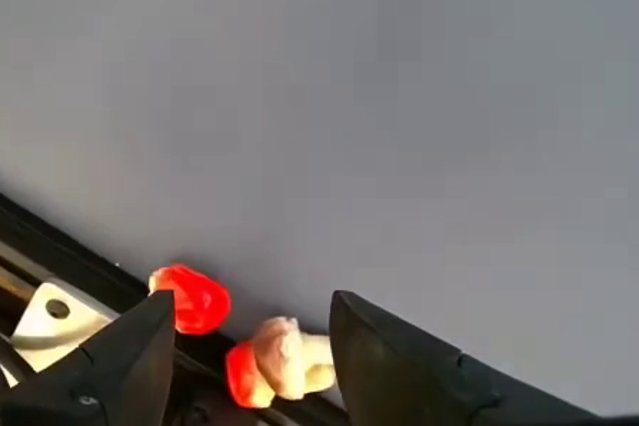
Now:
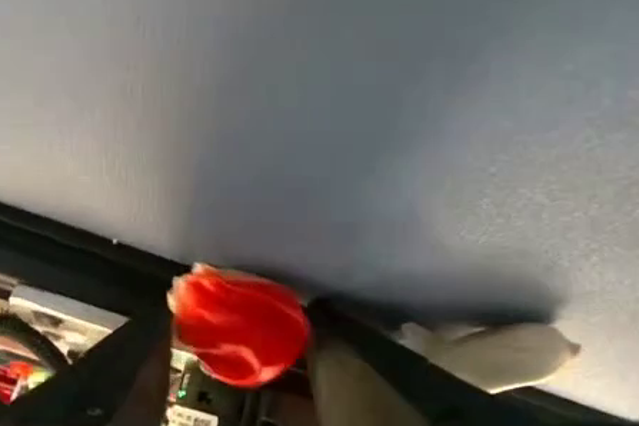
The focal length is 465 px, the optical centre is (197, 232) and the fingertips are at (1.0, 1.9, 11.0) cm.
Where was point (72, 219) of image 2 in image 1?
[83, 239]
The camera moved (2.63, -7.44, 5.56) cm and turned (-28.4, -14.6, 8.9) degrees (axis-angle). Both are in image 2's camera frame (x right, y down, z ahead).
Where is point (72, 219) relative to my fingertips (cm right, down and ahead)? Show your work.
Match in image 1: (83, 239)
Lens distortion: small
With the camera's turn undone = (83, 239) rotated by (28.4, 14.6, -8.9) degrees = (183, 4)
Parallax in y = 4 - 219 = -215 px
Pixels from centre = 4 - 232 = -228 px
Depth = (focal length * move down - pixels from centre * move ahead) / parallax = (465 * (-7.44) - (-228) * 5.56) / (-215) = (-3459.6 - (-1267.68)) / (-215) = -2191.92 / (-215) = 10.2 cm
Right of the camera = (x - centre x) * depth / focal length = (72 - 197) * 10.2 / 465 = -2.7 cm
Down from the camera = (y - centre y) * depth / focal length = (219 - 232) * 10.2 / 465 = -0.3 cm
Offset = (right, down, depth) - fingertips = (-2.7, -0.3, 10.2) - (1.0, 1.9, 11.0) = (-3.7, -2.2, -0.8) cm
Between the fingers? no
